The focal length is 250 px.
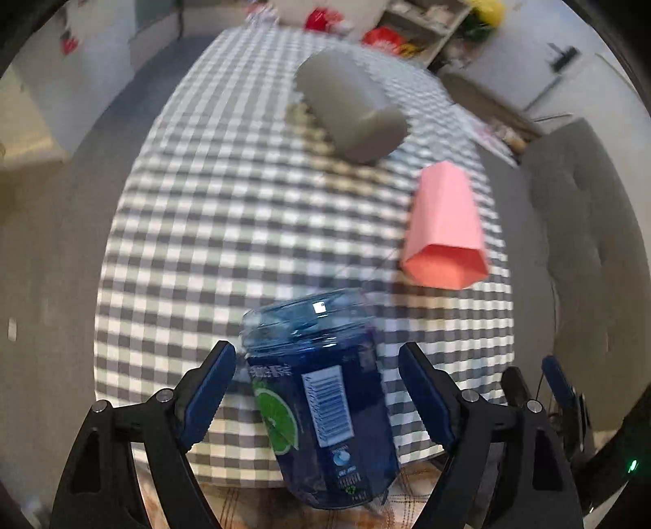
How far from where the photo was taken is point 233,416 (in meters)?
0.137

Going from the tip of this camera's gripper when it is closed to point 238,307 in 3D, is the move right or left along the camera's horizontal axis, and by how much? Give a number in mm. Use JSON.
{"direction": "left", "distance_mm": 50}

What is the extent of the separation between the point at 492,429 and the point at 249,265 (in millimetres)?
159

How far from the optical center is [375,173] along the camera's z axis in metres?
0.210

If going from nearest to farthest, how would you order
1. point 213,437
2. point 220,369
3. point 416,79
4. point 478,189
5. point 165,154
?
point 220,369 → point 213,437 → point 165,154 → point 478,189 → point 416,79

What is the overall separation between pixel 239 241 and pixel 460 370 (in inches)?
8.27

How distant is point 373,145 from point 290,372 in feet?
0.593

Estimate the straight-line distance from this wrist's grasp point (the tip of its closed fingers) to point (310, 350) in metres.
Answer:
0.053

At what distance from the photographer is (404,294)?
0.610 feet

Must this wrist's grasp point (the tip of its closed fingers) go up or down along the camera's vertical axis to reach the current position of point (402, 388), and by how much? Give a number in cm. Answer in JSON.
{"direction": "down", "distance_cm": 4.8}

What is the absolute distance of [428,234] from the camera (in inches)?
5.85

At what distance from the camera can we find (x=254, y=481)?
0.417ft

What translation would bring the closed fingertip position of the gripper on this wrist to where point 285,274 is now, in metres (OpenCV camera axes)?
(-0.021, -0.038, 0.038)

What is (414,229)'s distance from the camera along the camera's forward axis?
6.73 inches

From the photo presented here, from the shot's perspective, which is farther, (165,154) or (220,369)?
(165,154)

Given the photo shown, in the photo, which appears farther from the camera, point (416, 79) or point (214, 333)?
point (416, 79)

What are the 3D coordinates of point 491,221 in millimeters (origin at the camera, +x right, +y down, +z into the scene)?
(210, -69, 241)

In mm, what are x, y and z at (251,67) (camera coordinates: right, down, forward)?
(-78, -255, 215)

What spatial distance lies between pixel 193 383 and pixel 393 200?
0.204 m

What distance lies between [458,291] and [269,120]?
0.768 ft

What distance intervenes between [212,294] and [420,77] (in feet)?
1.525

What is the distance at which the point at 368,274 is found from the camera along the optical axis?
0.601 ft

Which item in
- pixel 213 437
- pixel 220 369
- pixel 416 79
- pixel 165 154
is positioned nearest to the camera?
pixel 220 369

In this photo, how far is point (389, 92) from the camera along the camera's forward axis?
25.8cm

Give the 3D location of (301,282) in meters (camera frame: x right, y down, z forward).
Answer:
(-0.010, 0.003, 0.170)

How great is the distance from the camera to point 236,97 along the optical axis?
0.197m

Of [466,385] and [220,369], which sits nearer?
[220,369]
